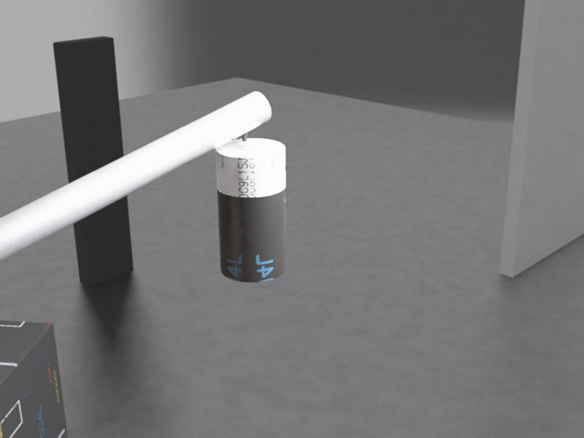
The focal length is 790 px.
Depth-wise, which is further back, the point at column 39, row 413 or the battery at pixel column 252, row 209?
the point at column 39, row 413
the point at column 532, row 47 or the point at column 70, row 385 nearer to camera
the point at column 70, row 385
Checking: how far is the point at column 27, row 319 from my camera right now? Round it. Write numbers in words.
two hundred sixty-one centimetres
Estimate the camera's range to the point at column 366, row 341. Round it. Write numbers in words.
two hundred forty-six centimetres
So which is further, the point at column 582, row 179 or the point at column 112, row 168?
the point at column 582, row 179
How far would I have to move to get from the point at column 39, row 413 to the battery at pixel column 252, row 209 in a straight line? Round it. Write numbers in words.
thirty-four centimetres
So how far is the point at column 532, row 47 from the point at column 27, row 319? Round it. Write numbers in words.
one hundred eighty-nine centimetres
